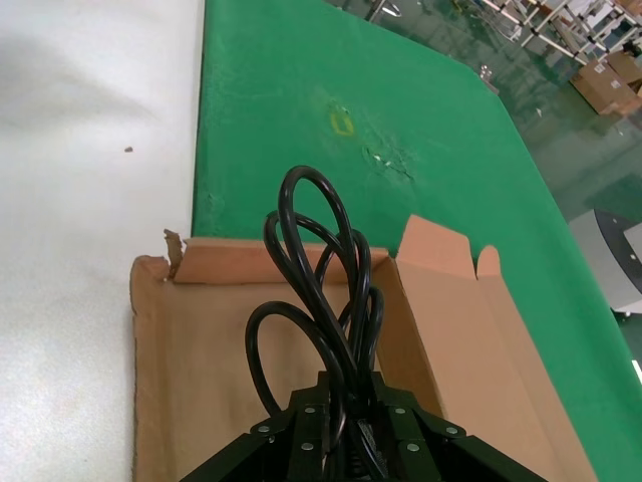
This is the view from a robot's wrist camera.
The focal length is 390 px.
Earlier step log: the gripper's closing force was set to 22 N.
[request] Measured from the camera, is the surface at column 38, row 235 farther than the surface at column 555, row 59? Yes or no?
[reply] No
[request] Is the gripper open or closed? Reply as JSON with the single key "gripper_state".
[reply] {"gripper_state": "closed"}
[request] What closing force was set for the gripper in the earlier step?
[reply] 22 N
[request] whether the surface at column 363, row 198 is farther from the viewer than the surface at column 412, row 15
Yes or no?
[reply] No
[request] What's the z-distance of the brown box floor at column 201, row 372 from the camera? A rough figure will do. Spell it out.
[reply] Eleven inches
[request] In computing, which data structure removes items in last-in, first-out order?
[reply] A stack
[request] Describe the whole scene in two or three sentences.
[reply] A black gripper holds a looped bundle of black cable above an open, empty-looking cardboard box. The box sits where a white surface meets a green one. In the background there is a shiny floor with more cardboard boxes and a metal frame.
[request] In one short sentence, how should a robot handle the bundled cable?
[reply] Grip the bundle firmly around its middle and lower it slowly so the loops don't snag.
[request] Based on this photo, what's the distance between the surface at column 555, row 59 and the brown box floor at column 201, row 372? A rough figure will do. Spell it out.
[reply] Two hundred seven inches
